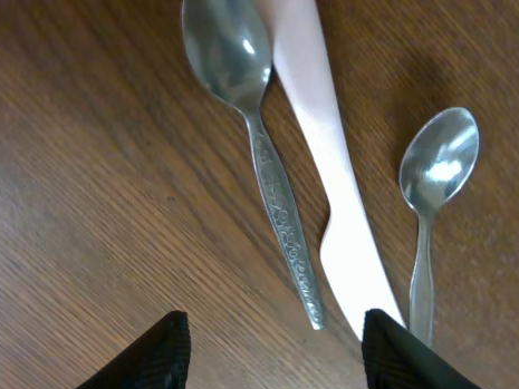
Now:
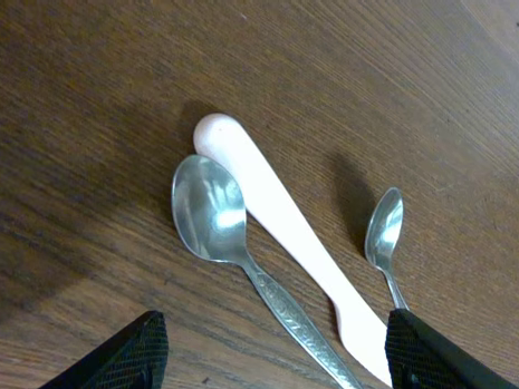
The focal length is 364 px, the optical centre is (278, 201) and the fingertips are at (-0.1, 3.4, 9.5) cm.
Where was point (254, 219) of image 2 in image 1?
[280, 81]
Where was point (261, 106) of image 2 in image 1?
out of view
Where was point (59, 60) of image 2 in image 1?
out of view
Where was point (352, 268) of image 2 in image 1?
[378, 190]
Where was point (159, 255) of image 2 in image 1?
[176, 74]
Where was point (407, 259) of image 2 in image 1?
[466, 224]
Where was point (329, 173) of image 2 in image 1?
[404, 74]
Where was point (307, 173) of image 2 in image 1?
[373, 62]
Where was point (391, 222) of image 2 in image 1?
[445, 154]
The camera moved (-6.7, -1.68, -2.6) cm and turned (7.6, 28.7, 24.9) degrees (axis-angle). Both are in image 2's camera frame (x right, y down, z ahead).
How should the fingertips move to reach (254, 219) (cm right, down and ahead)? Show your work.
Same point in image 1: (280, 81)
Lens distortion: small
Without the rotation = (280, 81) rotated by (-7.6, -28.7, -24.9) degrees = (40, 171)
Shift in x = 40 − 254 = -214 px
Pixels from centre = 40 − 278 = -238 px
Depth = (focal length × move right − pixels from centre × move ahead) / shift = (364 × (-6.7) − (-238) × (-2.6)) / (-214) = (-2438.8 − 618.8) / (-214) = -3057.6 / (-214) = 14.3 cm
Right of the camera = (x − centre x) × depth / focal length = (254 − 278) × 14.3 / 364 = -0.9 cm
Down from the camera = (y − centre y) × depth / focal length = (219 − 201) × 14.3 / 364 = 0.7 cm
Offset = (right, down, depth) − fingertips = (-0.9, 0.7, 14.3) − (-0.1, 3.4, 9.5) = (-0.8, -2.7, 4.8) cm
Between the fingers? no
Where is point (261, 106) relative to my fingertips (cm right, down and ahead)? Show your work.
Same point in image 1: out of view, so can't triangulate
Depth by eye ≈ 15.5 cm
Right of the camera = (x − centre x) × depth / focal length = (261 − 278) × 15.5 / 364 = -0.7 cm
Down from the camera = (y − centre y) × depth / focal length = (106 − 201) × 15.5 / 364 = -4.0 cm
Offset = (right, down, depth) − fingertips = (-0.7, -4.0, 15.5) − (-0.1, 3.4, 9.5) = (-0.6, -7.4, 6.0) cm
Between the fingers? no
